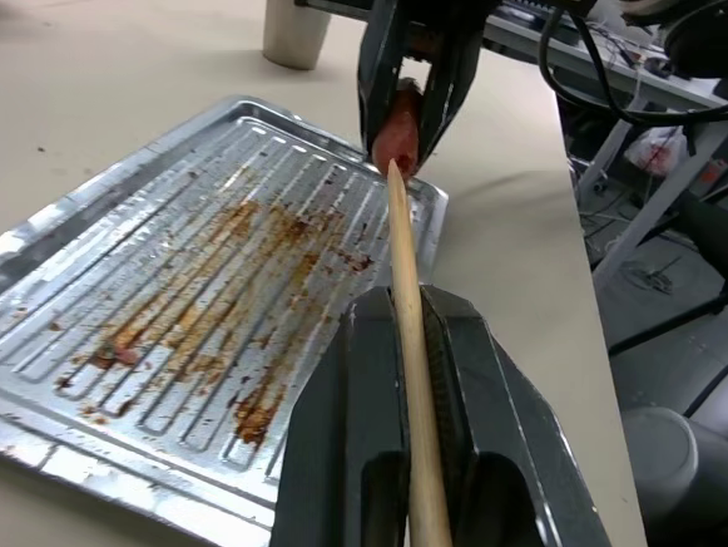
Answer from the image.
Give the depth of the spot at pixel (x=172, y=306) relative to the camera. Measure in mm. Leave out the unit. 177
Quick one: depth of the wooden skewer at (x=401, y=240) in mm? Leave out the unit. 128
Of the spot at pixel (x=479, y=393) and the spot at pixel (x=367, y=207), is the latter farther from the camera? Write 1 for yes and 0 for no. 1
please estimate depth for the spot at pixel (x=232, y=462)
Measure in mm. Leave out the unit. 141
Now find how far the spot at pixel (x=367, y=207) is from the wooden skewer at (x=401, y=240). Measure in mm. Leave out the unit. 138
